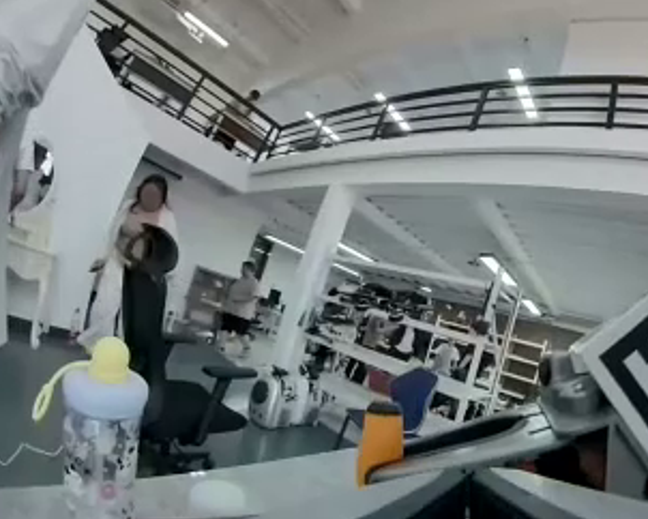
Operator: Need depth of the spot at pixel (348, 374) from the camera.
Options: 5.53 m | 3.54 m
Robot: 3.54 m
Operator: What distance separates the spot at pixel (552, 335) from the camera?
Options: 18.60 m | 36.35 m | 4.87 m | 9.52 m
Robot: 4.87 m
Operator: Where along the depth axis is the spot at pixel (224, 490), counting from the camera?
Options: 0.61 m | 1.08 m | 0.19 m | 0.34 m
Robot: 0.34 m
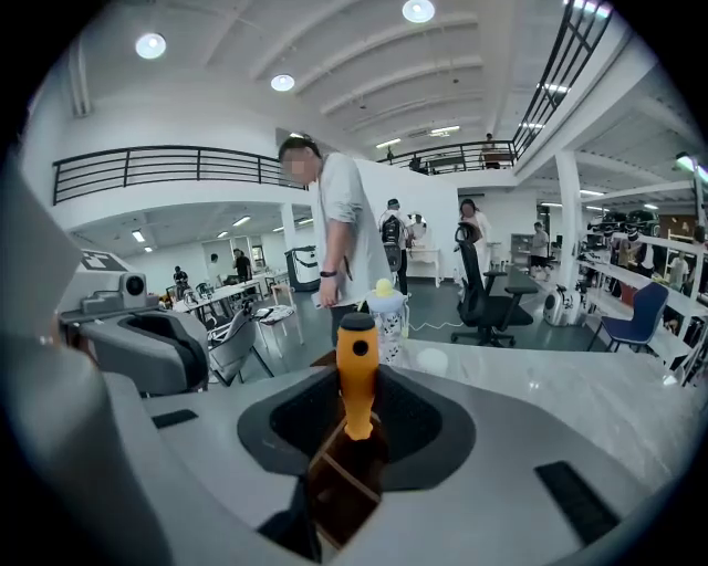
Operator: Need depth of the spot at pixel (376, 148) from the camera.
Options: 9.20 m | 4.77 m
Robot: 4.77 m
Operator: What distance separates the spot at pixel (467, 148) from the camera?
Options: 5.93 m | 3.41 m
Robot: 3.41 m
Operator: Where along the depth axis is the spot at pixel (229, 247), counting from the camera?
Options: 18.09 m | 9.23 m | 4.70 m | 35.49 m
Robot: 4.70 m
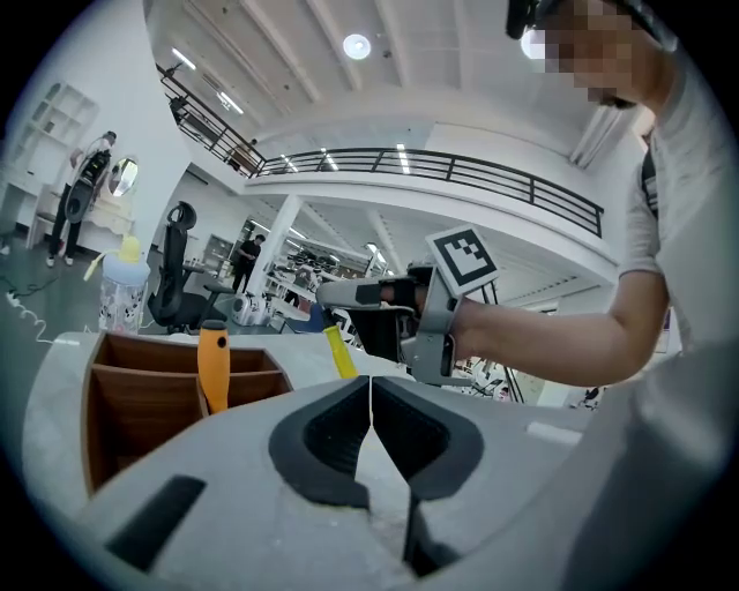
Operator: Need depth of the spot at pixel (486, 209) from the camera.
Options: 0.50 m | 0.96 m | 3.61 m | 1.87 m
Robot: 1.87 m
Operator: What distance separates the spot at pixel (505, 359) from the camera?
Options: 0.07 m | 0.03 m | 0.01 m | 0.15 m
Robot: 0.15 m
Operator: Where along the depth axis is the spot at pixel (372, 218), counting from the camera?
Options: 3.26 m | 2.33 m
Robot: 3.26 m
